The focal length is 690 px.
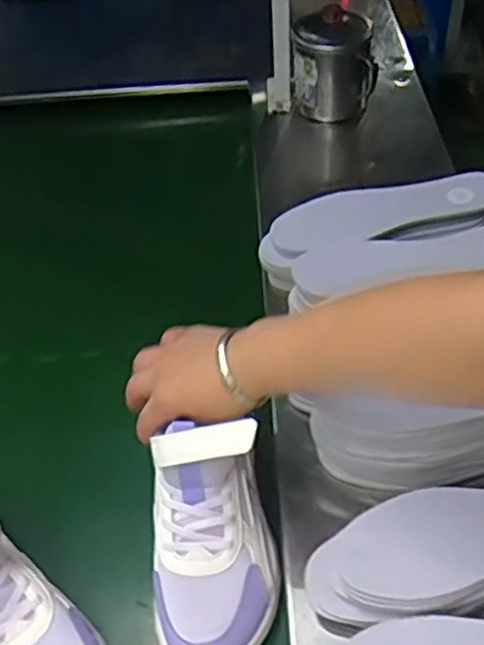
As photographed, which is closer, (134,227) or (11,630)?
(11,630)

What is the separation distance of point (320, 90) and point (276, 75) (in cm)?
7.9

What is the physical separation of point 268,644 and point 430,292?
0.293 m

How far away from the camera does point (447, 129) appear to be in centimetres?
215.3

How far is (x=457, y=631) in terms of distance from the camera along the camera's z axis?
0.433 meters

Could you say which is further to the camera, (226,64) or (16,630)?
(226,64)

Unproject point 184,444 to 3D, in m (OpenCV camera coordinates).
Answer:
(-0.039, 0.082, 0.461)

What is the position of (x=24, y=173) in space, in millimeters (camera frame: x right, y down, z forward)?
(-304, -206, 1003)

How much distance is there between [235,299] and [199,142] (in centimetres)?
24.3

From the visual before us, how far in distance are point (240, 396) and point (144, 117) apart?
73.9 centimetres

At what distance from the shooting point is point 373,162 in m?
0.904

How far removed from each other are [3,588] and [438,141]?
746 millimetres

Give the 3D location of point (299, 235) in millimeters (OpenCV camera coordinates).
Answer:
(56, -83, 679)

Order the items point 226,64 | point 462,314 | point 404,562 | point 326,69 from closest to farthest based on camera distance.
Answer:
point 462,314 → point 404,562 → point 326,69 → point 226,64

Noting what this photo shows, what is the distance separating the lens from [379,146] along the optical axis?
89.3cm

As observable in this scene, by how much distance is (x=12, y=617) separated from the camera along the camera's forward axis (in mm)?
458

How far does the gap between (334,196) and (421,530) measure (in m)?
0.369

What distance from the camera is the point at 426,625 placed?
0.438 meters

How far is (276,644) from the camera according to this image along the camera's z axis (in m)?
0.480

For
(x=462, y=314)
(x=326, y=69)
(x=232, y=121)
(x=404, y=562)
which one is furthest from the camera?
(x=232, y=121)

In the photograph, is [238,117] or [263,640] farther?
[238,117]

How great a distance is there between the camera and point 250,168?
92.6 centimetres

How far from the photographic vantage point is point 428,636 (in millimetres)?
436
